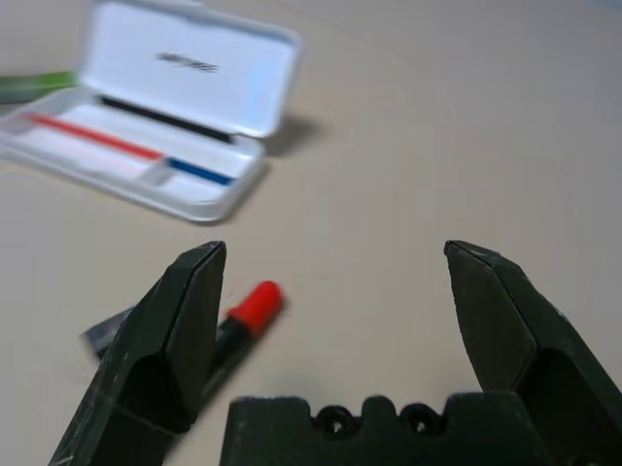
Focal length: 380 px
Query: Would you say the marker at (237, 320) sits under 10 in away from the camera?
Result: yes
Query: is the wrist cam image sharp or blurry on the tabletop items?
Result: Blurry, soft focus
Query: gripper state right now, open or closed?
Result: Open
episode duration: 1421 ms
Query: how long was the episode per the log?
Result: The episode lasted 1421 ms.
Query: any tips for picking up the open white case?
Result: Keep it level and grip it gently so the sticks inside don't spill out.
Query: Could you work out the distance between the point at (136, 191) and the marker at (237, 320) in inches? Leave out the unit.
Result: 5.1
